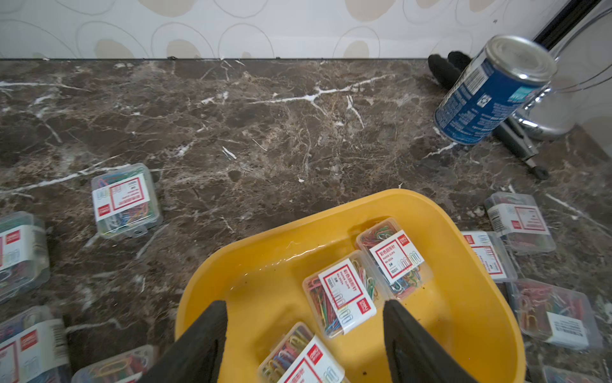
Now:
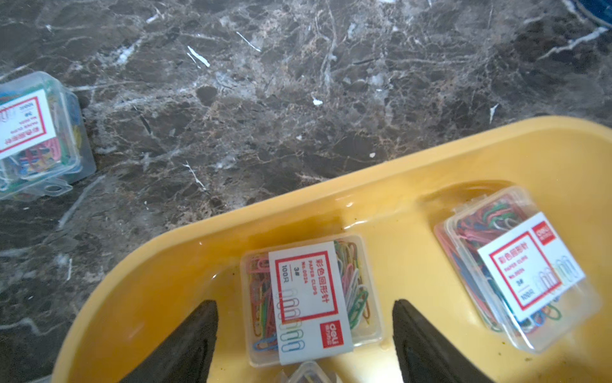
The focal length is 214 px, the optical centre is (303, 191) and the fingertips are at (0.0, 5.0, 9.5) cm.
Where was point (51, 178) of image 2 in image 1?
[140, 225]
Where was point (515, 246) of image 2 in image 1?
[388, 247]
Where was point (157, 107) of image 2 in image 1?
[203, 182]
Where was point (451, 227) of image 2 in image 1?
[359, 240]
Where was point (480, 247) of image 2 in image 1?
[370, 248]
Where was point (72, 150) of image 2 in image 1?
[154, 208]
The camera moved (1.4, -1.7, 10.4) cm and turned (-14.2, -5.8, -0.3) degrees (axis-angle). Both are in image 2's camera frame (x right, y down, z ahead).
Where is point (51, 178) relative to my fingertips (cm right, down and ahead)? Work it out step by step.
Same point in image 1: (140, 225)
Lens distortion: small
Corrected for the turn = (140, 225) rotated by (14.2, 5.8, 0.3) degrees = (173, 170)
Shift in x = 173 − 51 = 122 px
Pixels from centre = 173 − 303 = -130 px
Depth = (focal length × move right − pixels from centre × move ahead) / shift = (214 × 1.4 − (-130) × 10.4) / 122 = (299.6 − (-1352)) / 122 = 1651.6 / 122 = 13.5 cm
Right of the camera ≈ -16.0 cm
Down from the camera ≈ -0.7 cm
Offset = (right, down, depth) − fingertips = (-16.0, -0.7, 13.5) − (0.0, 5.0, 9.5) = (-16.0, -5.7, 4.0) cm
Would closing now pinch that exact spot? no
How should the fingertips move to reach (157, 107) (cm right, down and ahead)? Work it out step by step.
Same point in image 1: (203, 182)
Lens distortion: small
Corrected for the turn = (203, 182) rotated by (14.2, 5.8, 0.3) degrees = (225, 128)
Shift in x = 225 − 157 = 68 px
Pixels from centre = 225 − 303 = -78 px
Depth = (focal length × move right − pixels from centre × move ahead) / shift = (214 × 1.4 − (-78) × 10.4) / 68 = (299.6 − (-811.2)) / 68 = 1110.8 / 68 = 16.3 cm
Right of the camera ≈ -11.1 cm
Down from the camera ≈ -6.0 cm
Offset = (right, down, depth) − fingertips = (-11.1, -6.0, 16.3) − (0.0, 5.0, 9.5) = (-11.1, -11.0, 6.8) cm
Would closing now pinch that exact spot? no
